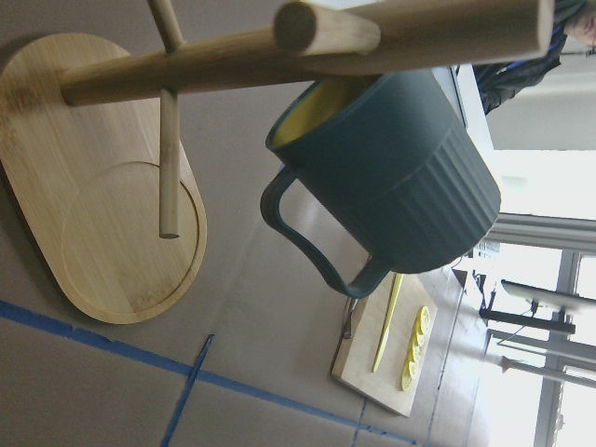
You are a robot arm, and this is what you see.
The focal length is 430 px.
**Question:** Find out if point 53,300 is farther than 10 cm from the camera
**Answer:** Yes

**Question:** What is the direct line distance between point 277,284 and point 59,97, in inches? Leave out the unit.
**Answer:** 11.7

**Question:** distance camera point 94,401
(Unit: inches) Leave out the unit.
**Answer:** 13.2

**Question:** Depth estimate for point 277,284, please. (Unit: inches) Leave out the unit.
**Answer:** 19.8

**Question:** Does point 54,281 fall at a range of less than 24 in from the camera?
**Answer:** Yes

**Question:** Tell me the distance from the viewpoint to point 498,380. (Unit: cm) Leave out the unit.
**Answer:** 163.8

